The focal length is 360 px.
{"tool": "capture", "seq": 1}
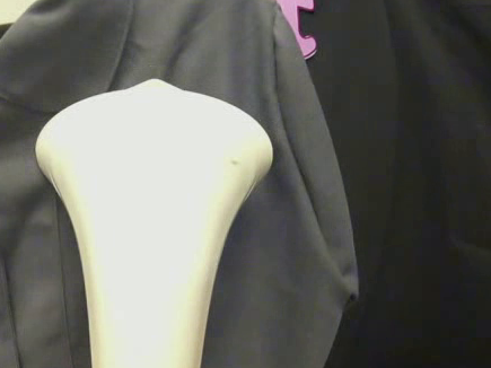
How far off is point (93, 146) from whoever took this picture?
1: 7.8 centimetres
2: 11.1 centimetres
2
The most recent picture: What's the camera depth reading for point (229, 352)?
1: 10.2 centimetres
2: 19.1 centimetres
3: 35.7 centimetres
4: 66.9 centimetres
2
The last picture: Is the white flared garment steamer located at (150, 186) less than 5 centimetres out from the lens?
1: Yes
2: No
2
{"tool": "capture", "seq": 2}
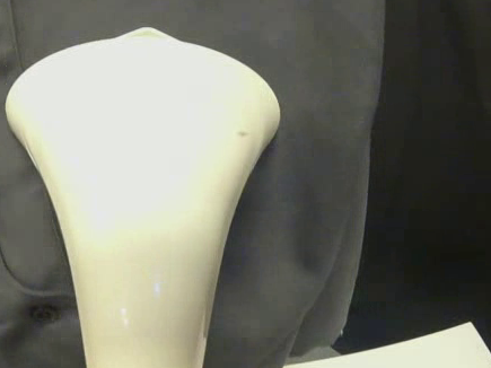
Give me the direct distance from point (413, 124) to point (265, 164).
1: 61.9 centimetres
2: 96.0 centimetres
2
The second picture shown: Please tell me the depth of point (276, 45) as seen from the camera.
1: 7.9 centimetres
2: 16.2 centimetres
2
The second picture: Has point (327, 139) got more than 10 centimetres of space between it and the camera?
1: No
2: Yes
2
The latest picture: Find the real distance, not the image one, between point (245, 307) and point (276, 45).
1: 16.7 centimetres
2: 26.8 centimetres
1
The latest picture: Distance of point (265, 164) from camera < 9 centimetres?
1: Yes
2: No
2
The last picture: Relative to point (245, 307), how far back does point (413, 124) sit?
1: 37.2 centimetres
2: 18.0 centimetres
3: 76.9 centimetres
3
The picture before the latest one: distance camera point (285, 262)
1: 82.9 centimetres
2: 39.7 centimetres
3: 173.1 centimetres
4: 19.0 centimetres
4
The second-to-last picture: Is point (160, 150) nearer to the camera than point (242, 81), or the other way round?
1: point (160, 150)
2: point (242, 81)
1
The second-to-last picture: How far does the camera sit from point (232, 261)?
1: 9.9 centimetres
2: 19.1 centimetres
2
